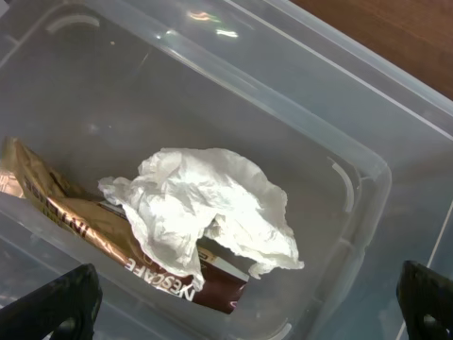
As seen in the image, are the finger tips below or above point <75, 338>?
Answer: above
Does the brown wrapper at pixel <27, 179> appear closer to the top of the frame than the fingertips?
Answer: yes
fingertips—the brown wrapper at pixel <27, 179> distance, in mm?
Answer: 167mm
